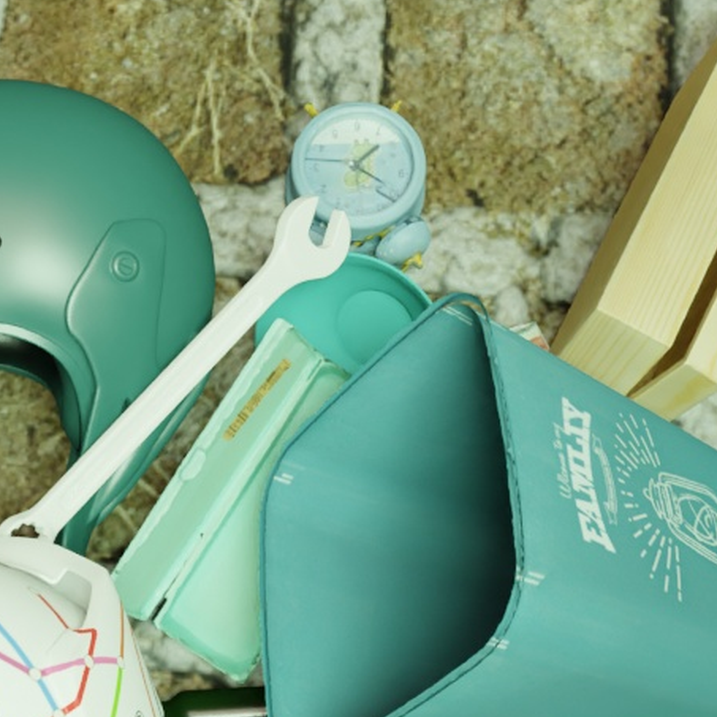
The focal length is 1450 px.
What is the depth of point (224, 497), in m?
0.773
